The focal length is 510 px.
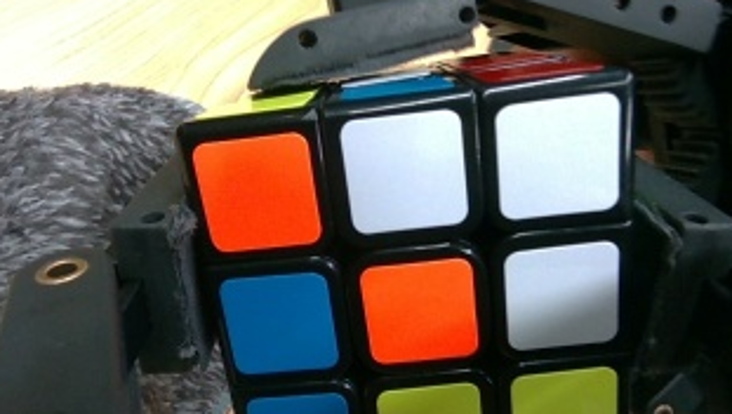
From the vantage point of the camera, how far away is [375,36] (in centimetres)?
9.0

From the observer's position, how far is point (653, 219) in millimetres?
76

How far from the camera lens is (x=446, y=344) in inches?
3.13

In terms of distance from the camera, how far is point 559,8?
8.8cm

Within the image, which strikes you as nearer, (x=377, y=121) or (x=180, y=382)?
(x=377, y=121)

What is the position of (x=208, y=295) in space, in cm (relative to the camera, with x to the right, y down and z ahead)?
(-2.5, 1.4, 8.0)

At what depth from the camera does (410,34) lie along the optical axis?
90 millimetres

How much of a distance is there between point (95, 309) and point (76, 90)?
9.0 centimetres

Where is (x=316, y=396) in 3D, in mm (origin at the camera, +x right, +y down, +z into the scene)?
(-8, 30, 82)

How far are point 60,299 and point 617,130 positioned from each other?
0.257 ft

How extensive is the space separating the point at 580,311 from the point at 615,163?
0.075 feet

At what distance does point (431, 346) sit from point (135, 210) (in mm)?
50

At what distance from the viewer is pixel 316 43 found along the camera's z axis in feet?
0.302

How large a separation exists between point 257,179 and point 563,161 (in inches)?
1.70

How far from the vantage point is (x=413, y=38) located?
0.296 feet

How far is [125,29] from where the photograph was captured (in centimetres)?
21.9

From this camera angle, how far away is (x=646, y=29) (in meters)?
0.091

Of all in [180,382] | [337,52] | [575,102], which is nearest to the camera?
[575,102]

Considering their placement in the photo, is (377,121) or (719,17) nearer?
(377,121)

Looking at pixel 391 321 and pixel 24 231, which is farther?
pixel 24 231

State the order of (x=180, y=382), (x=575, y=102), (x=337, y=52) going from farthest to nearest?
(x=180, y=382)
(x=337, y=52)
(x=575, y=102)

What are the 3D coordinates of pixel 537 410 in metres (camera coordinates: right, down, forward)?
(0.027, 0.032, 0.082)
